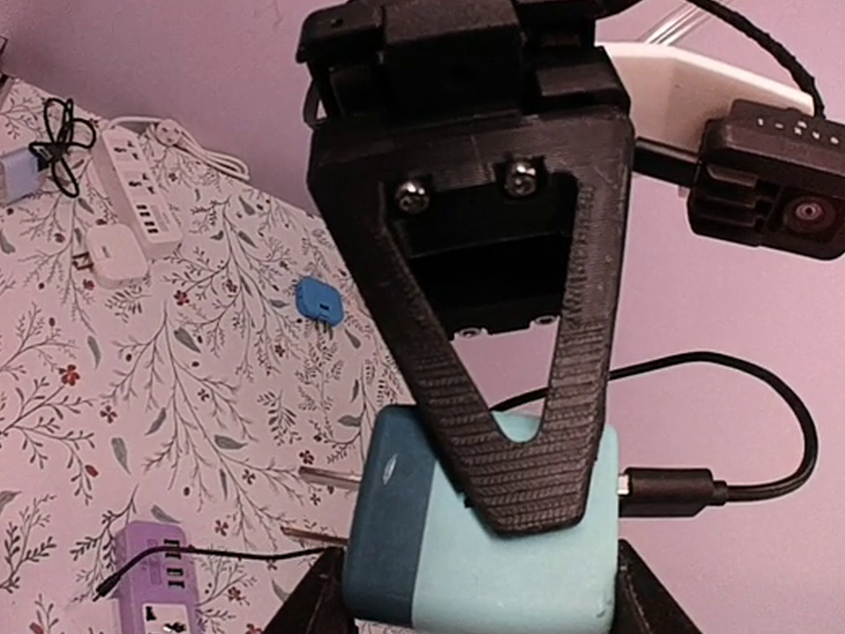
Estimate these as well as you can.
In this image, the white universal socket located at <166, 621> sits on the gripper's left.
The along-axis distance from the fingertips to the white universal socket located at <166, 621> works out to 0.105 m.
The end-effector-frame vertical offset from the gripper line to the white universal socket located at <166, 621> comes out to 0.240 m down.
